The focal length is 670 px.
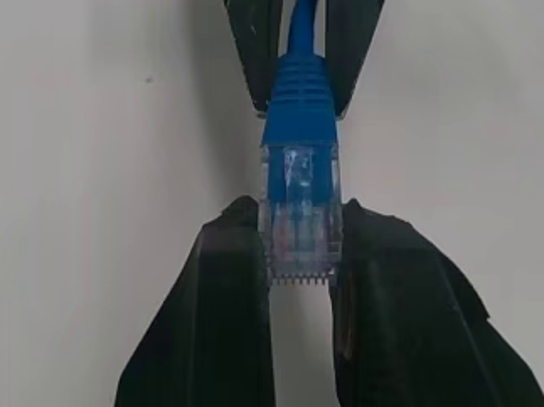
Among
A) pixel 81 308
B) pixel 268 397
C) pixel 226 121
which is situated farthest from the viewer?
pixel 226 121

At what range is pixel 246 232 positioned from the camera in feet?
0.28

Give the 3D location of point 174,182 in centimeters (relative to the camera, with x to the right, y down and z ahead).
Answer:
(-2.5, -0.5, 17.0)

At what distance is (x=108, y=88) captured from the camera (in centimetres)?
18.9

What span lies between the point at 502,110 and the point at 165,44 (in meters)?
0.10

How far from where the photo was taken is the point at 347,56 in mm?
108

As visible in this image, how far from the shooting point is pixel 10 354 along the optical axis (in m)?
0.15

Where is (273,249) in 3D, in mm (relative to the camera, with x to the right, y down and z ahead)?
(0, 6, 90)

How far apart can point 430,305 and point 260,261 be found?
0.02 meters

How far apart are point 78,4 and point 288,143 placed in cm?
13.8

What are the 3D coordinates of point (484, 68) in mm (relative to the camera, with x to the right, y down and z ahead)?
(57, -37, 180)

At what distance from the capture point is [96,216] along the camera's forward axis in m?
0.17

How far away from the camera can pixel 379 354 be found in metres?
0.07

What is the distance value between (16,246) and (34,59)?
6.4cm

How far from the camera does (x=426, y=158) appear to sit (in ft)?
0.55

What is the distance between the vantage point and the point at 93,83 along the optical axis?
0.623ft

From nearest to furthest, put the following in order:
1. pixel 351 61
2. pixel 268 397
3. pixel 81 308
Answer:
pixel 268 397 < pixel 351 61 < pixel 81 308

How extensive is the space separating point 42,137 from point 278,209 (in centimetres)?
11.1

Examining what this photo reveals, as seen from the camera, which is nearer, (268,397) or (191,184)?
(268,397)

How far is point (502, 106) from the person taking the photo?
0.568 feet

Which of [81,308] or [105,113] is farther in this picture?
[105,113]

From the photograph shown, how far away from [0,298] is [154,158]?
0.05 metres
